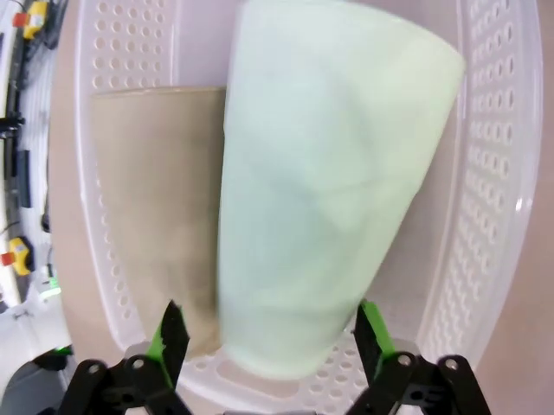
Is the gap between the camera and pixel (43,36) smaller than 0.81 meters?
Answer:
yes
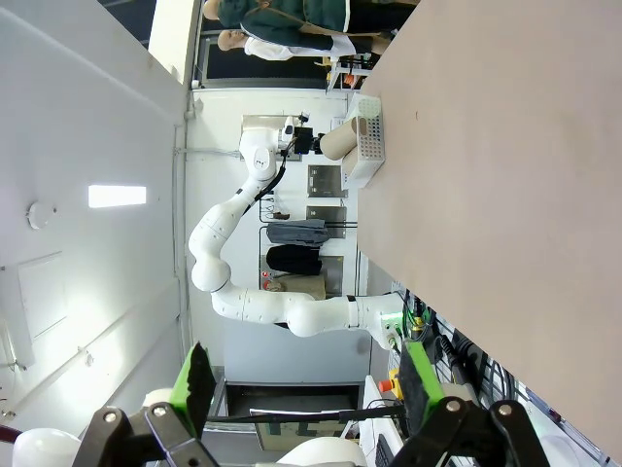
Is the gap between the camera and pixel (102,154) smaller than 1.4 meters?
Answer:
no
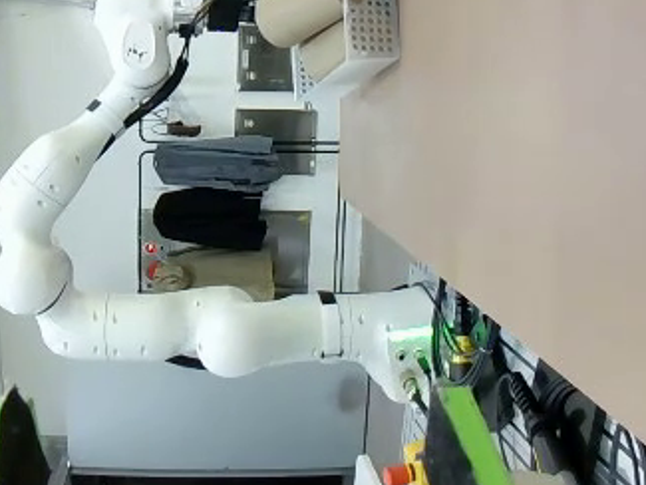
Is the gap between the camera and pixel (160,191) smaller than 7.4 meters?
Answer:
yes
